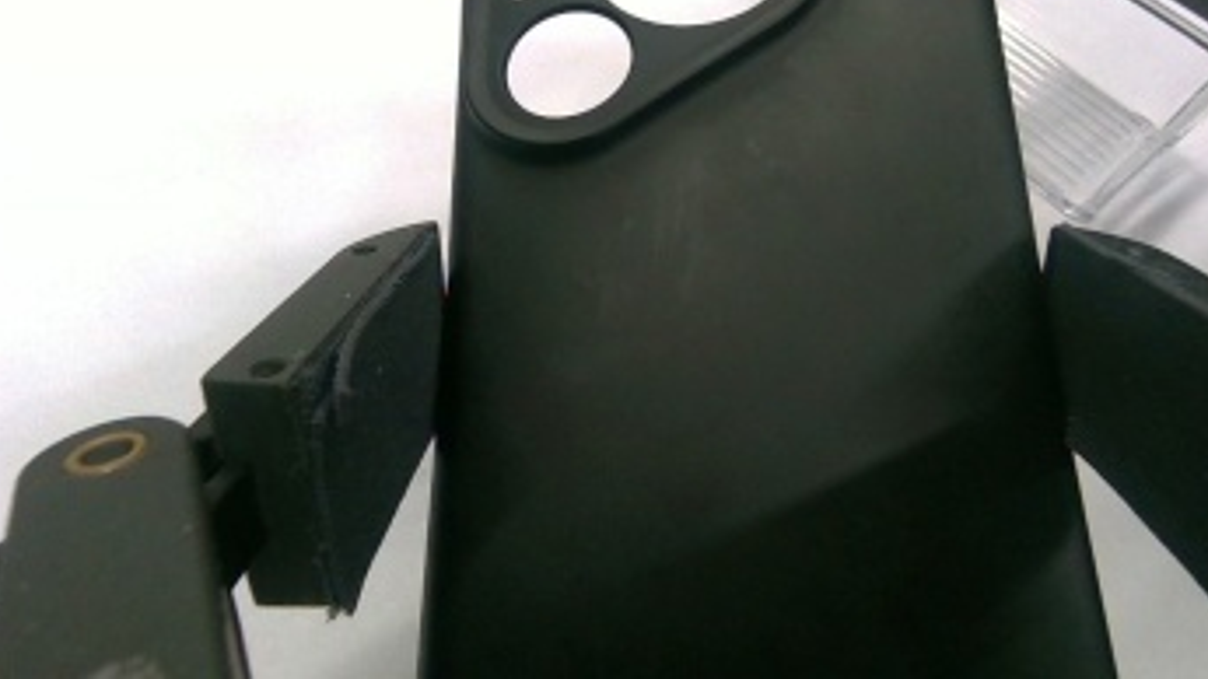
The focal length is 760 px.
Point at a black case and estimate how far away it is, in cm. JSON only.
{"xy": [758, 495], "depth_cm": 8.6}
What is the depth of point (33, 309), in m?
0.160
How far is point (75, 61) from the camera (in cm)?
20.4
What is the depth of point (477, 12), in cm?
10.8
